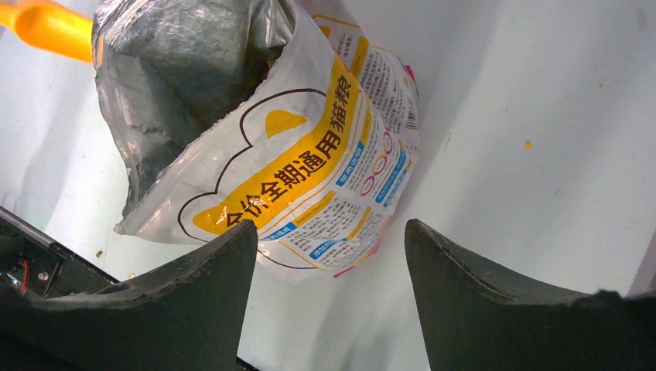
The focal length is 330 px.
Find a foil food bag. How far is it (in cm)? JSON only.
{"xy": [278, 146], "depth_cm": 19.1}
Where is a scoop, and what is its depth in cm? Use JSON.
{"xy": [46, 25], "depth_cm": 39.0}
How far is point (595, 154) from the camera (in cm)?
39.1
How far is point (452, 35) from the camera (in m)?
0.446
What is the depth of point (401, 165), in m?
0.289
